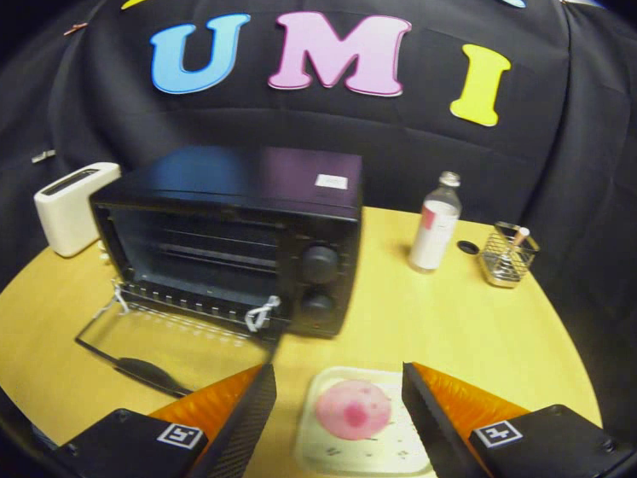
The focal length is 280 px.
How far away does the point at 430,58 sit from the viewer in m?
0.57

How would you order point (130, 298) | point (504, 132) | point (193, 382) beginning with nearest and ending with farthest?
point (193, 382)
point (130, 298)
point (504, 132)

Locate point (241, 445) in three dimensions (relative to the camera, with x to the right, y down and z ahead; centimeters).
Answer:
(-3.1, 8.6, 7.3)

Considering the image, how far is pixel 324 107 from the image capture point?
0.68m

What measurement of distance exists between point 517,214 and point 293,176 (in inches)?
35.47

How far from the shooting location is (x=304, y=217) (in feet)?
0.77

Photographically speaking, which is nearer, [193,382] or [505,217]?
[193,382]

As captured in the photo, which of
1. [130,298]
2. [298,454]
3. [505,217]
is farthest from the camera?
[505,217]

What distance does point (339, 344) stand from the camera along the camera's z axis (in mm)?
338

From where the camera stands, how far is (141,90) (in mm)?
617

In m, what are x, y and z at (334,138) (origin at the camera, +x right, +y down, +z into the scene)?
(0.041, -0.320, 0.731)

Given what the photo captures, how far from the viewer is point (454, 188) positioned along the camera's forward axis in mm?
405

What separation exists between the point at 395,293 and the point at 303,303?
0.642 feet

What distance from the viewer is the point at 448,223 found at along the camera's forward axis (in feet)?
1.38

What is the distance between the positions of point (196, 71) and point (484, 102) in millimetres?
839

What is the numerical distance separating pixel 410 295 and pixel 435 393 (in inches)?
13.13

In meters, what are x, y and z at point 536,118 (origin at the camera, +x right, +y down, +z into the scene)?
(0.691, -0.472, 0.613)

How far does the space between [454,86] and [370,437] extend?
2.928 ft

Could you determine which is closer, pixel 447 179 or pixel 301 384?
pixel 301 384

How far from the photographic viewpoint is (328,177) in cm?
31.8

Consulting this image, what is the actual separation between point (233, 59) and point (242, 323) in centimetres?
76.1

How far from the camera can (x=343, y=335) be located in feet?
1.15

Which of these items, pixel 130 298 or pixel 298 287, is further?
pixel 130 298
